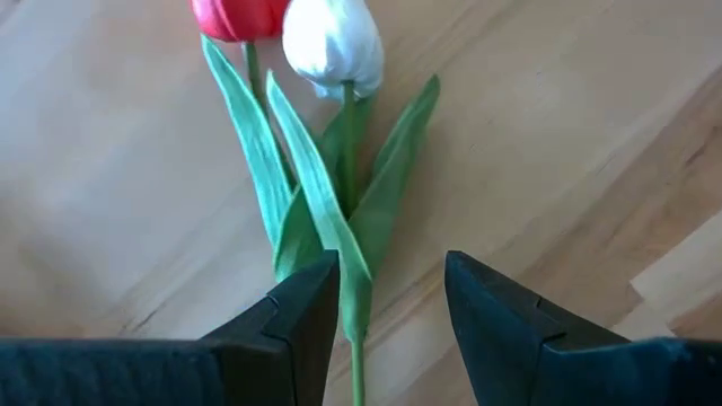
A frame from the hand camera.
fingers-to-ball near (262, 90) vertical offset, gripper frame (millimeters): Not in frame.
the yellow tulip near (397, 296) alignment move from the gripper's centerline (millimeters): Yellow tulip not found.
the white tulip offset from the fingertips along pointing direction (millimeters): 16
red tulip (x, y): (239, 17)
